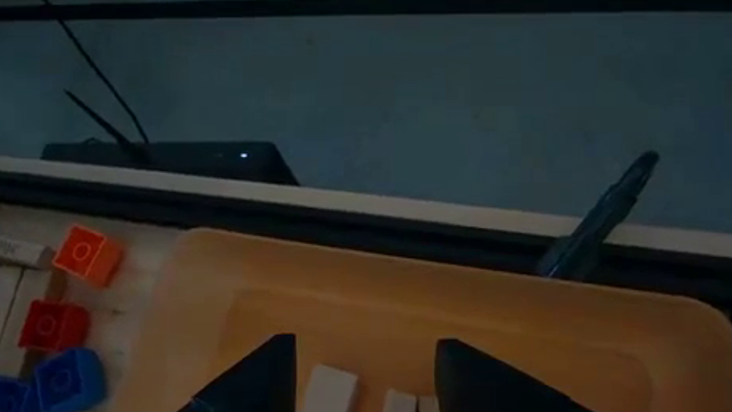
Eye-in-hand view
Input: To push the orange block located at column 87, row 257 off the farther of the photo's left and right edges, which side of it do I poke, right or left?
[a] right
[b] left
Output: [b]
Input: Measuring in pixels up from the bottom edge of the photo, is the orange block located at column 87, row 257 at a greater height than the small blue block located at column 70, row 373?
[a] no
[b] yes
Output: [b]
Input: If the small blue block located at column 70, row 373 swapped spots with whatever lies at the centre of the frame, would the small blue block located at column 70, row 373 head right or left?
[a] right
[b] left
Output: [a]
